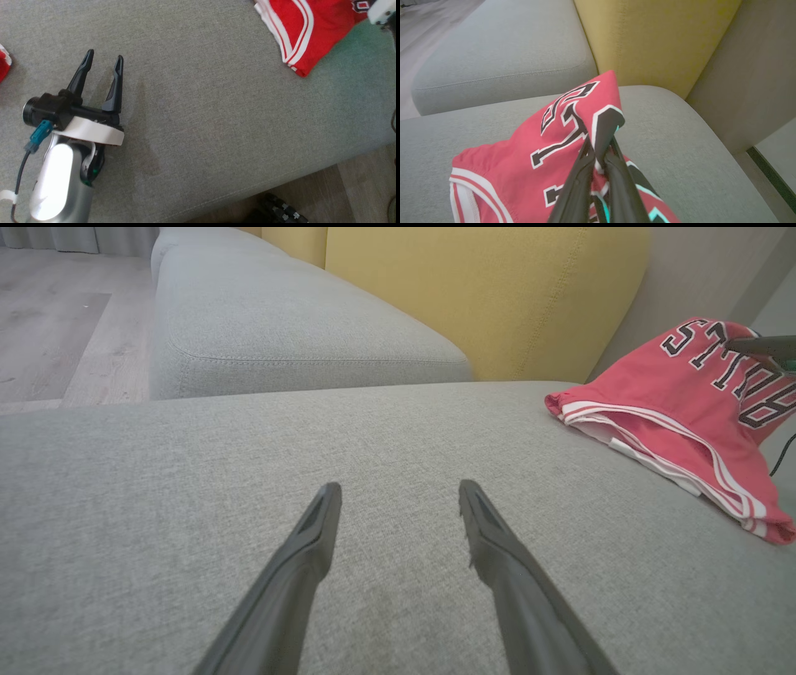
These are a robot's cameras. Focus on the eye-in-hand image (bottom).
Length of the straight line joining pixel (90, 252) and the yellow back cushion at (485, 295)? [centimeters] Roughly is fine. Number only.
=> 333
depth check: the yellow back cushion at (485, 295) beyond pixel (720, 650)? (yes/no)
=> yes
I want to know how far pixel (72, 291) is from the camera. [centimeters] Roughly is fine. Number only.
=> 145
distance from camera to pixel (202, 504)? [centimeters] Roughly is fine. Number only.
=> 14
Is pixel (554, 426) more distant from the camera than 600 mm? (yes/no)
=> no
